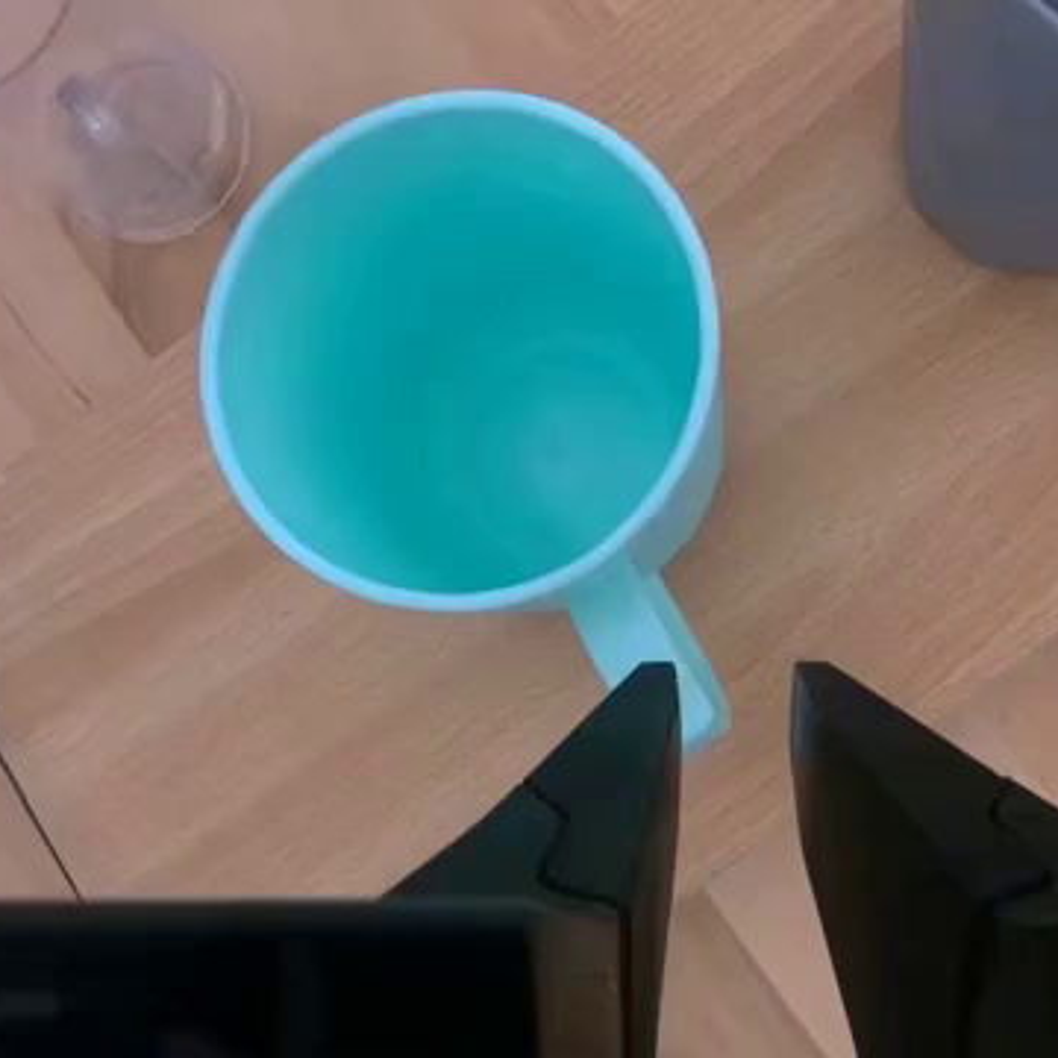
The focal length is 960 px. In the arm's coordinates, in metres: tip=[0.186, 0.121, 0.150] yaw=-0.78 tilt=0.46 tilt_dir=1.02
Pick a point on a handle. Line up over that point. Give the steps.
Handle: pixel (627, 618)
Spot straight below the gripper: (764, 657)
Gap right in the image: about -0.022 m
Gap up in the image: about 0.009 m
Image right, in the arm's axes = (cos(yaw), sin(yaw)) = (cos(-0.78), sin(-0.78)) = (0.711, -0.703)
Image up, in the arm's axes = (-sin(yaw), cos(yaw)) = (0.703, 0.711)
Move = gap right * image right + gap up * image up = -0.022 * (0.711, -0.703) + 0.009 * (0.703, 0.711) = (-0.009, 0.022) m
Target = tip + move = (0.186, 0.121) + (-0.009, 0.022) = (0.177, 0.143) m
Length of the move = sqrt((-0.009)^2 + 0.022^2) = 0.024 m
Already lined up (within 0.02 m)? 0.024 >= 0.02, so no
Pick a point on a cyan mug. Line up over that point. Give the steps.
Cyan mug: pixel (465, 401)
Spot straight below the gripper: (764, 657)
Gap right in the image: about -0.071 m
Gap up in the image: about 0.062 m
Image right, in the arm's axes = (cos(yaw), sin(yaw)) = (cos(-0.78), sin(-0.78)) = (0.711, -0.703)
Image up, in the arm's axes = (-sin(yaw), cos(yaw)) = (0.703, 0.711)
Move = gap right * image right + gap up * image up = -0.071 * (0.711, -0.703) + 0.062 * (0.703, 0.711) = (-0.007, 0.094) m
Target = tip + move = (0.186, 0.121) + (-0.007, 0.094) = (0.179, 0.215) m
Length of the move = sqrt((-0.007)^2 + 0.094^2) = 0.094 m
Already lined up (within 0.02 m)? 0.094 >= 0.02, so no
